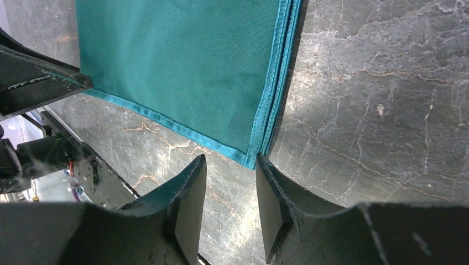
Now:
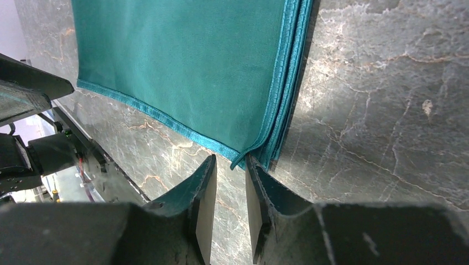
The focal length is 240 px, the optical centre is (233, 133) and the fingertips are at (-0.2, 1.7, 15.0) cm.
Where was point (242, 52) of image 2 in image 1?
[238, 61]
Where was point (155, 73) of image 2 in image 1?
[156, 79]
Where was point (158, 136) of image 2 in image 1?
[155, 137]
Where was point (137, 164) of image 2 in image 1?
[132, 165]
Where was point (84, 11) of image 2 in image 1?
[88, 20]
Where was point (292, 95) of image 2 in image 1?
[279, 100]
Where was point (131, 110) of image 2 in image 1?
[128, 113]
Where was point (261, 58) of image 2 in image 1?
[255, 66]
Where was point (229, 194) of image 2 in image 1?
[223, 188]
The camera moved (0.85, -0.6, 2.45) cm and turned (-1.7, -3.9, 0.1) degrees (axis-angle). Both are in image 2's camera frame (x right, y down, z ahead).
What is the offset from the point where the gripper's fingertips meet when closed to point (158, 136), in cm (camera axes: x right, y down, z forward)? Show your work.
Same point in image 1: (155, 137)
Lens distortion: small
Corrected for the turn = (155, 137) rotated by (1.7, 3.9, -0.1) degrees = (173, 130)
Shift in x = 173 - 158 = 15 px
Pixels from centre = 173 - 233 = -60 px
Depth = (focal length × move right - pixels from centre × move ahead) / shift = (240 × 0.85 - (-60) × 2.45) / 15 = (204 - (-147)) / 15 = 351 / 15 = 23.4 cm
Right of the camera = (x - centre x) × depth / focal length = (158 - 233) × 23.4 / 240 = -7.3 cm
Down from the camera = (y - centre y) × depth / focal length = (136 - 133) × 23.4 / 240 = 0.3 cm
Offset = (right, down, depth) - fingertips = (-7.3, 0.3, 23.4) - (-0.2, 1.7, 15.0) = (-7.1, -1.4, 8.4) cm
Between the fingers? no
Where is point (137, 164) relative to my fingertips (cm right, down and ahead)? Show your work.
Same point in image 1: (132, 165)
Lens distortion: small
Corrected for the turn = (132, 165) rotated by (1.7, 3.9, -0.1) degrees = (151, 157)
Shift in x = 151 - 137 = 14 px
Pixels from centre = 151 - 233 = -82 px
Depth = (focal length × move right - pixels from centre × move ahead) / shift = (240 × 0.85 - (-82) × 2.45) / 14 = (204 - (-200.9)) / 14 = 404.9 / 14 = 28.9 cm
Right of the camera = (x - centre x) × depth / focal length = (137 - 233) × 28.9 / 240 = -11.6 cm
Down from the camera = (y - centre y) × depth / focal length = (164 - 133) × 28.9 / 240 = 3.7 cm
Offset = (right, down, depth) - fingertips = (-11.6, 3.7, 28.9) - (-0.2, 1.7, 15.0) = (-11.4, 2.0, 13.9) cm
Between the fingers? no
